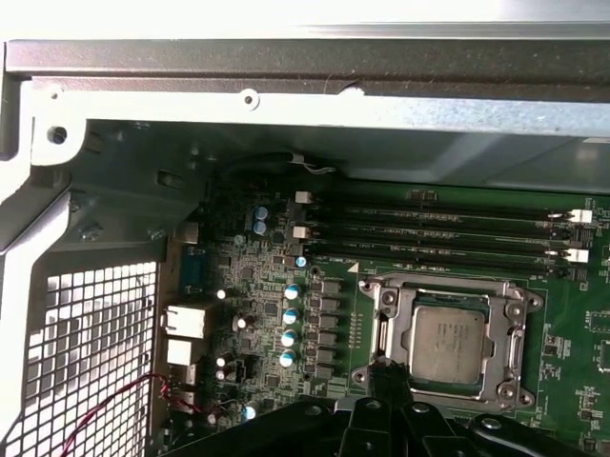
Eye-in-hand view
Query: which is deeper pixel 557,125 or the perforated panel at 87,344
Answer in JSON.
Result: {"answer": "perforated panel at 87,344"}
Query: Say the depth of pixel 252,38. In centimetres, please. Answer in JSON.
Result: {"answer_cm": 8.3}
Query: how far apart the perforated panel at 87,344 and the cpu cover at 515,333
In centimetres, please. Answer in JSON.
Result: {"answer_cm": 21.5}
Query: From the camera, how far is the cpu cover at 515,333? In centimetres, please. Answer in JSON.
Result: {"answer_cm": 20.7}
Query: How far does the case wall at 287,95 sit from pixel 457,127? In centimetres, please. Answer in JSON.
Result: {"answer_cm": 3.7}
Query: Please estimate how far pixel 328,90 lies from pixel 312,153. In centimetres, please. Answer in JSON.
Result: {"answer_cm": 10.8}
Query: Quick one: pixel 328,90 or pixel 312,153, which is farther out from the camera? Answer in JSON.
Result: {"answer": "pixel 312,153"}
